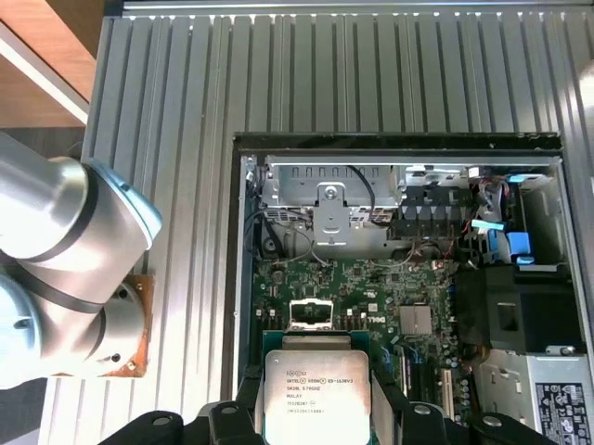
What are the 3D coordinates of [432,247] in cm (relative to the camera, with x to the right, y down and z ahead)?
(21.2, 3.3, 57.7)

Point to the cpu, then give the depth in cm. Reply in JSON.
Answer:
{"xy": [316, 395], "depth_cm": 14.5}

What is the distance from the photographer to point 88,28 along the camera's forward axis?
3.502 ft

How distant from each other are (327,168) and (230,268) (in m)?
0.20

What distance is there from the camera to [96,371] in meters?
0.53

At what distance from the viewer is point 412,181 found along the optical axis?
1.709 ft

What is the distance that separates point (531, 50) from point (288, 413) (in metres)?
0.81

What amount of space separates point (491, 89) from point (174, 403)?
76.0 cm

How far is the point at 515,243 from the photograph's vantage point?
440 millimetres

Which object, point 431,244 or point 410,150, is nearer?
point 410,150

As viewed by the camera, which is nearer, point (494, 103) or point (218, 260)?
point (218, 260)

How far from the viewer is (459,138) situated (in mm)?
460

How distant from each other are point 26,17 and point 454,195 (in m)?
1.19

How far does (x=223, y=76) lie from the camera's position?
2.232 feet

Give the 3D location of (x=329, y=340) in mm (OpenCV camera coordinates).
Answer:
(14, 49, 158)

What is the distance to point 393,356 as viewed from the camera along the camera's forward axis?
538 millimetres

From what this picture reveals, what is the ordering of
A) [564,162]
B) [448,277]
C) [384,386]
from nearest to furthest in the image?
[384,386], [564,162], [448,277]

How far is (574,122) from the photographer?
0.64m
